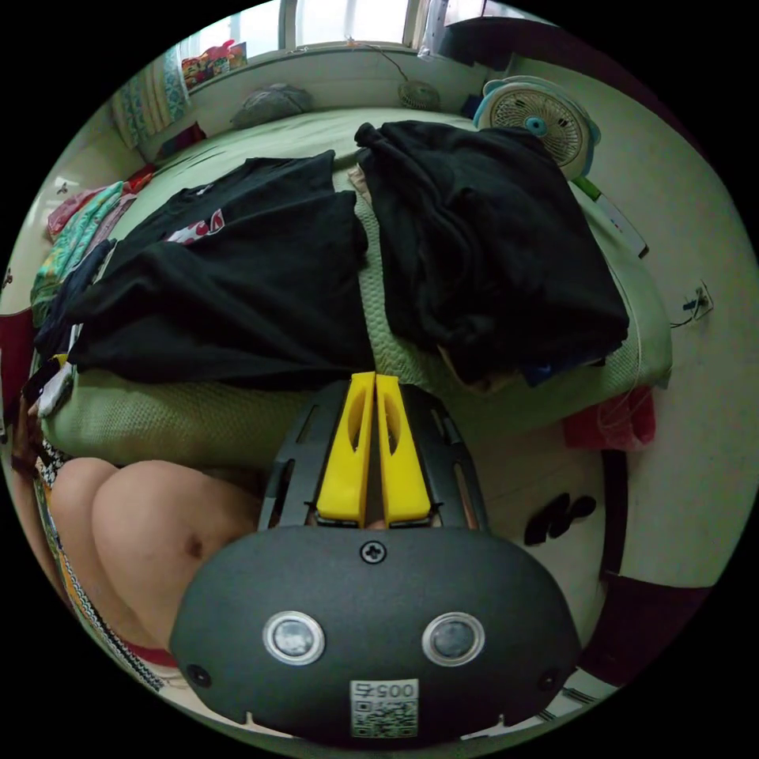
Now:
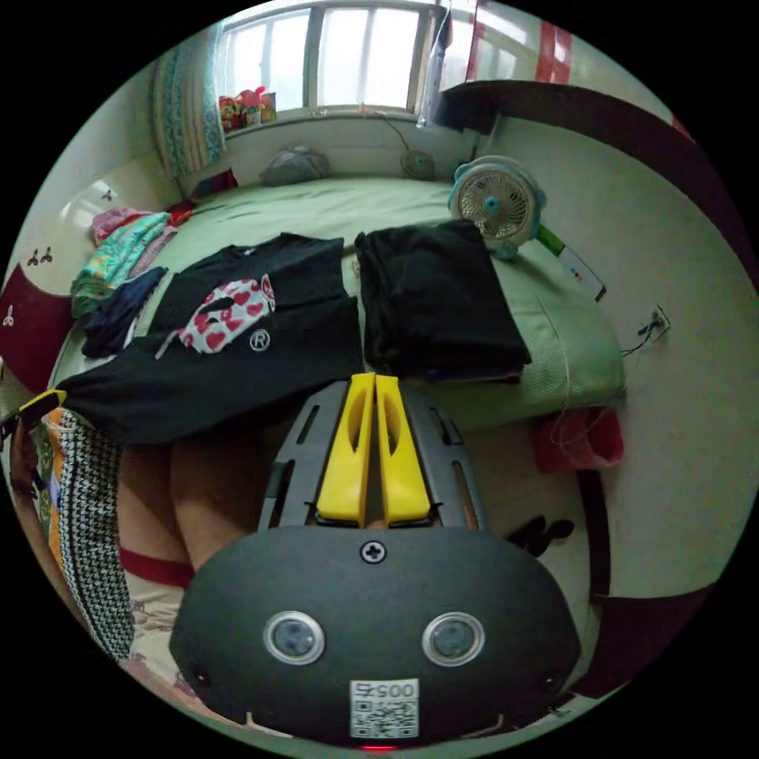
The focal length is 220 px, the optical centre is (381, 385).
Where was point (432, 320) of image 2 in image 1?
[535, 254]
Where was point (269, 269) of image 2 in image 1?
[225, 201]
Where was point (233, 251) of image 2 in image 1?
[184, 195]
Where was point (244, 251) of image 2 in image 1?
[197, 192]
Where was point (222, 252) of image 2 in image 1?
[171, 200]
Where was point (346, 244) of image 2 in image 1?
[338, 156]
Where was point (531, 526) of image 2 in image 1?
[556, 505]
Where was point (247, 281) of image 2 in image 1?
[193, 226]
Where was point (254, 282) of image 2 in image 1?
[201, 224]
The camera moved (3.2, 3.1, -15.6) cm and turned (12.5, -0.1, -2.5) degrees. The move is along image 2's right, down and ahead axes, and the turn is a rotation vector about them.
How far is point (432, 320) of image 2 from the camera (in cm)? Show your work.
In image 1: (535, 254)
Lens distortion: too large to triangulate
Estimated depth ≈ 27.1 cm
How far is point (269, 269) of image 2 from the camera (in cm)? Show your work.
In image 1: (225, 201)
Lens distortion: too large to triangulate
Estimated depth ≈ 42.2 cm
